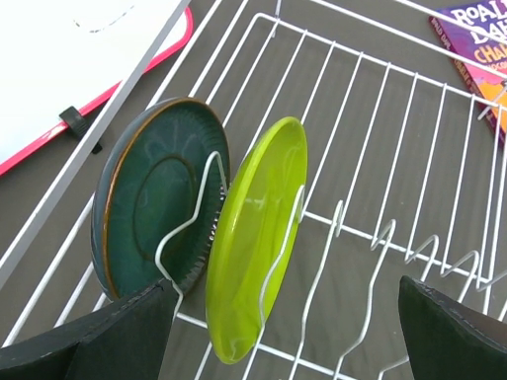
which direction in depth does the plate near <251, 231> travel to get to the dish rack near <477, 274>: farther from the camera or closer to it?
Farther
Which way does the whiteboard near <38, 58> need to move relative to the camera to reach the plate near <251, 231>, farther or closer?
Closer
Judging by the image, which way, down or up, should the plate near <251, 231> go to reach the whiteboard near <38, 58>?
Up
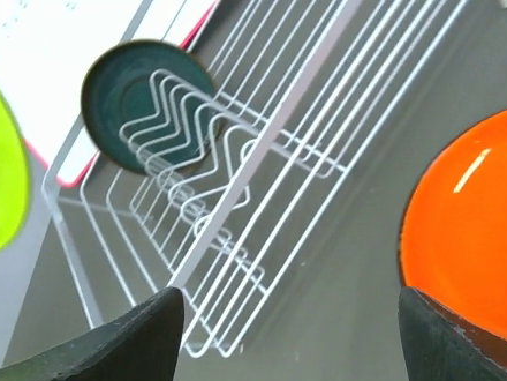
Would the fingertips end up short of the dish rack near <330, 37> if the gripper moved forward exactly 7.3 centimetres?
Yes
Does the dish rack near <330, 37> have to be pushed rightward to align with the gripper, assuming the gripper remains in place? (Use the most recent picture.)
No
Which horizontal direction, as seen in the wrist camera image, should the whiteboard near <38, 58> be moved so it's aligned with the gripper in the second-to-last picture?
Right
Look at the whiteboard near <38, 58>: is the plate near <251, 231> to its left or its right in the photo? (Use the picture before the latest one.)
Right
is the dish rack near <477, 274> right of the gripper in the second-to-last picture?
Yes
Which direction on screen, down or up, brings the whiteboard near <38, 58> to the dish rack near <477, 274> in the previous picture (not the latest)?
Down
